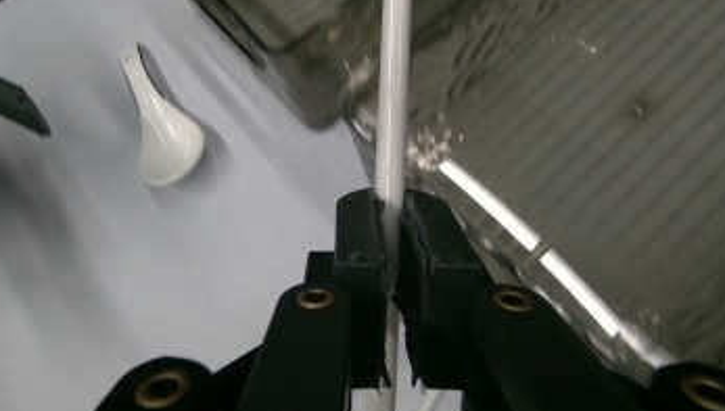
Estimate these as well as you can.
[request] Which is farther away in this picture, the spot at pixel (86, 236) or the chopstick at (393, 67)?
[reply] The spot at pixel (86, 236)
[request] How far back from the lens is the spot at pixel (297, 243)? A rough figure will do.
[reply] Around 25 cm
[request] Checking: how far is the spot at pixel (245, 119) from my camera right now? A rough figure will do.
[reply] Around 28 cm
